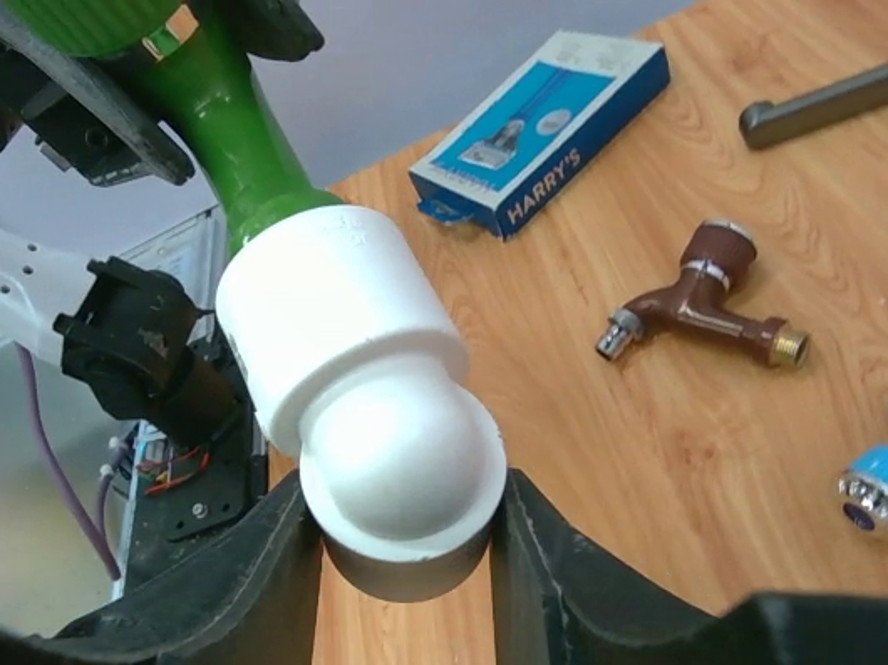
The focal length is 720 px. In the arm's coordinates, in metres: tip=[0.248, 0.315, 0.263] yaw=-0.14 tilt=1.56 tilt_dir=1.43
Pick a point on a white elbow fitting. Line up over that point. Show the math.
White elbow fitting: pixel (335, 322)
Going straight down, the gripper lands at: (376, 484)
Offset right in the picture ≈ 0.012 m (measured in the arm's xy plane; from this camera angle, the point appears left of the landing spot)
Offset up in the picture ≈ 0.005 m
Picture right, in the arm's axes = (cos(yaw), sin(yaw)) = (cos(-0.14), sin(-0.14)) = (0.990, -0.140)
Picture up, in the arm's axes = (-sin(yaw), cos(yaw)) = (0.140, 0.990)
Move = offset right × picture right + offset up × picture up = 0.012 × (0.990, -0.140) + 0.005 × (0.140, 0.990) = (0.013, 0.003) m
Goal = tip + move = (0.248, 0.315) + (0.013, 0.003) = (0.261, 0.318) m
Distance to move = √(0.013² + 0.003²) = 0.013 m
Already lined up (within 0.02 m)? 0.013 < 0.02, so yes
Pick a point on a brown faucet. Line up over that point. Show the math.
Brown faucet: pixel (681, 305)
Going straight down, the gripper lands at: (376, 484)
Offset right in the picture ≈ 0.088 m
Offset up in the picture ≈ 0.224 m
Picture right, in the arm's axes = (cos(yaw), sin(yaw)) = (cos(-0.14), sin(-0.14)) = (0.990, -0.140)
Picture up, in the arm's axes = (-sin(yaw), cos(yaw)) = (0.140, 0.990)
Move = offset right × picture right + offset up × picture up = 0.088 × (0.990, -0.140) + 0.224 × (0.140, 0.990) = (0.118, 0.209) m
Goal = tip + move = (0.248, 0.315) + (0.118, 0.209) = (0.366, 0.524) m
Distance to move = √(0.118² + 0.209²) = 0.240 m
Already lined up (within 0.02 m)? 0.240 ≥ 0.02, so no
